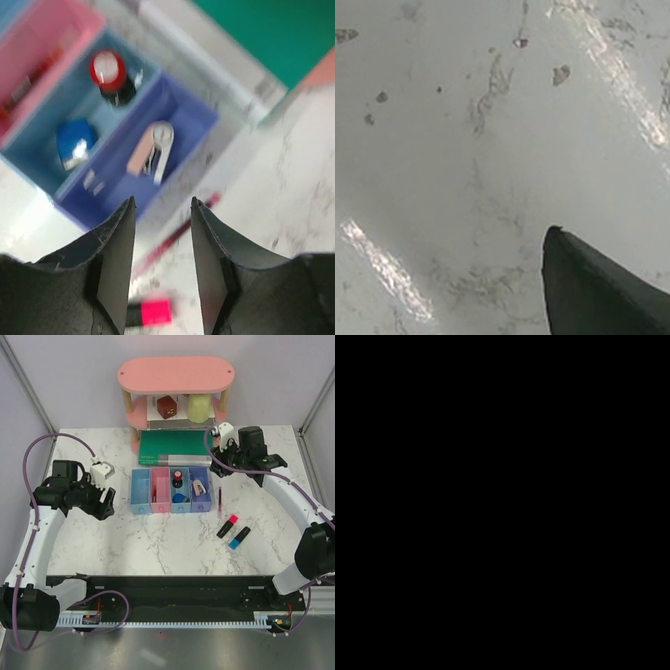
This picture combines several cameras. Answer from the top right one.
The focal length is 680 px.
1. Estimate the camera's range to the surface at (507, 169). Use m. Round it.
0.33 m.
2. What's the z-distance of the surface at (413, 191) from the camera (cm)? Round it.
33 cm.
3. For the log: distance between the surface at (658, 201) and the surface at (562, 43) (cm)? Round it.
9 cm.
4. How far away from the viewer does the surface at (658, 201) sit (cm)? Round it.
35 cm.
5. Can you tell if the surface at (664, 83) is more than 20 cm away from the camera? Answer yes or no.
Yes.
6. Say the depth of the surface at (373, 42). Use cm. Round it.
31 cm.
